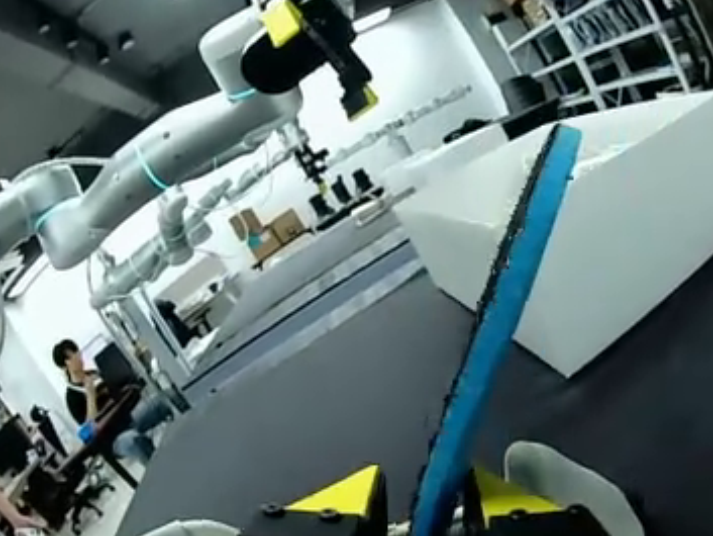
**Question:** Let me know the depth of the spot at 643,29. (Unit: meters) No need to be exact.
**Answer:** 2.18 m

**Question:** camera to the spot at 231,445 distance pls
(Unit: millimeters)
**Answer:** 577 mm

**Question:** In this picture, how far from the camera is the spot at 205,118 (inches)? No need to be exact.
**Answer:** 21 in

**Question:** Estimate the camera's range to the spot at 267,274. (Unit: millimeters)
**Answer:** 2495 mm

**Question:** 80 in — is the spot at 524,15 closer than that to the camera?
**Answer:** Nope

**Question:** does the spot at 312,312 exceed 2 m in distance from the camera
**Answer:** Nope

